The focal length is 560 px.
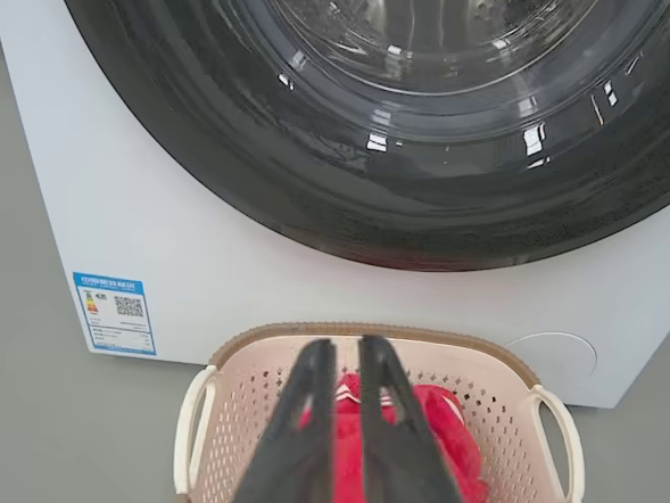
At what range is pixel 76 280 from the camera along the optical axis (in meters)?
0.501

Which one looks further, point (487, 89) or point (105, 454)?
point (105, 454)

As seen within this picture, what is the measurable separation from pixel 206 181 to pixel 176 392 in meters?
0.261

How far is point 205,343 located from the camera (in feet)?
1.782

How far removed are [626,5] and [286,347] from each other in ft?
1.164

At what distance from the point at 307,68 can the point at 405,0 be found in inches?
3.08

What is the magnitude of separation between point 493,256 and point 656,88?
0.155 metres

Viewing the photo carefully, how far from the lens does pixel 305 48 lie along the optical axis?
37.3cm

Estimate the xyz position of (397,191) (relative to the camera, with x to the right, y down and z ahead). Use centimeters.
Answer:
(4.5, -4.3, 39.4)

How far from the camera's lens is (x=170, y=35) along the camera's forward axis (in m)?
0.343

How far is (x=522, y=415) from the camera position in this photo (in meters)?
0.453

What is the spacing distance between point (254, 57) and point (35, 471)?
0.396 metres

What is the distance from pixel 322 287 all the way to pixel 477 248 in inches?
5.68

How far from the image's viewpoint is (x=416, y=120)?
0.399 metres

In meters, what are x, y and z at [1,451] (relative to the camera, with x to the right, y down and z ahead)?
(-0.294, 0.176, 0.496)

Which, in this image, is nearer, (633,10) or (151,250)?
(633,10)

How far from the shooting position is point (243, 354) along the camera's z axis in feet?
1.504

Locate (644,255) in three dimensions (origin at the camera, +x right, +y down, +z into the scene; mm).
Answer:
(255, 3, 443)

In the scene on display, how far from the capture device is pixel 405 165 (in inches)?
15.47

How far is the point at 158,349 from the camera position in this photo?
55.5 cm

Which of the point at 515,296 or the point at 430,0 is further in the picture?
the point at 515,296
